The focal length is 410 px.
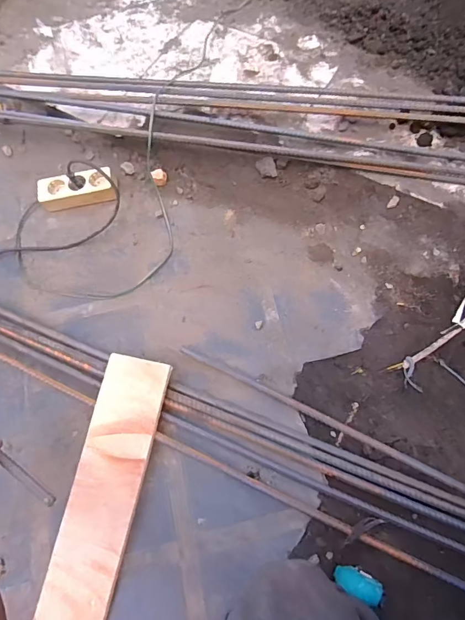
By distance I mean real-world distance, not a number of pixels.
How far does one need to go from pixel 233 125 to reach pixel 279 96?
119mm

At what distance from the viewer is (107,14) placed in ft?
3.54

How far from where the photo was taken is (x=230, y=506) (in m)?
0.64

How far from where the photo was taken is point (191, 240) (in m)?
0.84

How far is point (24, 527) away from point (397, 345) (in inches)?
27.18

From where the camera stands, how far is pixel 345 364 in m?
0.70

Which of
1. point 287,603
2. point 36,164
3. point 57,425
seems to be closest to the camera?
point 287,603

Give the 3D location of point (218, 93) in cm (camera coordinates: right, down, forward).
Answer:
(-2.0, -46.2, 90.3)

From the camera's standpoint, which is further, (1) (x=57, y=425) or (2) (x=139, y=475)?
(1) (x=57, y=425)

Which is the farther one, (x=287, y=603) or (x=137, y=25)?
(x=137, y=25)

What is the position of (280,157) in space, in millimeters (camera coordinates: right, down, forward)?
(104, -305, 829)

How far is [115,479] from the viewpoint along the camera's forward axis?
0.64 meters

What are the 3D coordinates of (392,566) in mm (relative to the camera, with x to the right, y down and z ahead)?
(252, 399, 587)

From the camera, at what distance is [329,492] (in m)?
0.62

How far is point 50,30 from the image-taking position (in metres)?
1.08

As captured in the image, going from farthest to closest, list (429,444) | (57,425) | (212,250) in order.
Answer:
(212,250) > (57,425) > (429,444)

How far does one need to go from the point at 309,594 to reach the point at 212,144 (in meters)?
0.81

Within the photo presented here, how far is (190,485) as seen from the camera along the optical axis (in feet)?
2.16

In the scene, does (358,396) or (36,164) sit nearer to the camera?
(358,396)

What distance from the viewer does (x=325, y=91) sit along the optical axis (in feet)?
2.85

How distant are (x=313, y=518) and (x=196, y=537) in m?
0.18

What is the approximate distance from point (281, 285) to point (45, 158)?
24.56 inches

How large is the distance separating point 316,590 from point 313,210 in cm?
65.1
